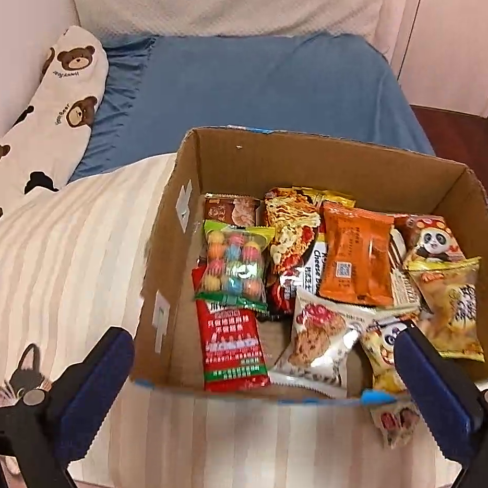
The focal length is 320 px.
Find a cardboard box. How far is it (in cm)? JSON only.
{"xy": [370, 163], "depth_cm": 35.2}
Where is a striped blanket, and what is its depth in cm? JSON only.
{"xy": [52, 268], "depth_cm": 33.6}
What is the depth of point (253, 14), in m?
1.256
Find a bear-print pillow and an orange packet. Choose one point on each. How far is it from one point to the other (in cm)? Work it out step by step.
Bear-print pillow: pixel (52, 111), depth ~ 98.7 cm
Orange packet: pixel (357, 262), depth ~ 31.7 cm
Gap in the image plane ~ 106.4 cm
Depth gap = 98.7 - 31.7 = 67.0 cm
Total distance = sqrt(gap in the image plane**2 + depth gap**2) = sqrt(106.4**2 + 67.0**2) = 125.7 cm
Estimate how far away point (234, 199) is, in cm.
38.5
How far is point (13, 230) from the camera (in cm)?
37.1
